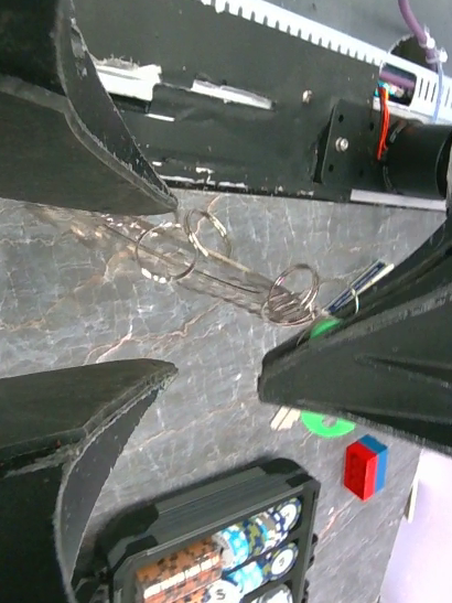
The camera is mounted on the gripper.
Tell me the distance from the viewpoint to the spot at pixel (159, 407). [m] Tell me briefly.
0.390m or so.
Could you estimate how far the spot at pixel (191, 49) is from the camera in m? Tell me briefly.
0.303m from the camera.
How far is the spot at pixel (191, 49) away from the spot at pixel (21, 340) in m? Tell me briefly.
Approximately 0.217m.
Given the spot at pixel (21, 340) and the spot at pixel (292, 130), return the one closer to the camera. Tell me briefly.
Going with the spot at pixel (21, 340).
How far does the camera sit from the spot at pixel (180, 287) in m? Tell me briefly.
The depth is 0.363m.
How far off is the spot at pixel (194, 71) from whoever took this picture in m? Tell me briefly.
Approximately 0.309m.
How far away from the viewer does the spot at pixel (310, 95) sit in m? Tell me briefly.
The camera is 0.368m from the spot at pixel (310, 95).
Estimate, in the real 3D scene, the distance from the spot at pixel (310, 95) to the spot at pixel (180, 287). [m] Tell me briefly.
Estimated: 0.181m.
